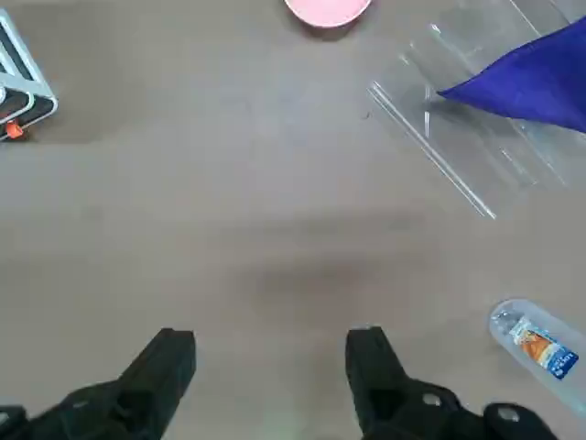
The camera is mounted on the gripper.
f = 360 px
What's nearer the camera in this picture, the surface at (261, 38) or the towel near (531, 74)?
Going with the towel near (531, 74).
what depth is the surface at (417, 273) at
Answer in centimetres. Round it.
59 centimetres from the camera.
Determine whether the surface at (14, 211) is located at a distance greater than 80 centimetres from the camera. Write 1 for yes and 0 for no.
0
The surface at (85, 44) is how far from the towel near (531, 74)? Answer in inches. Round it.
About 24 inches.
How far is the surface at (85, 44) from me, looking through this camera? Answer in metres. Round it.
0.53 metres, roughly.
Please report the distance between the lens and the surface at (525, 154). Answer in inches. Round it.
Maybe 22 inches.
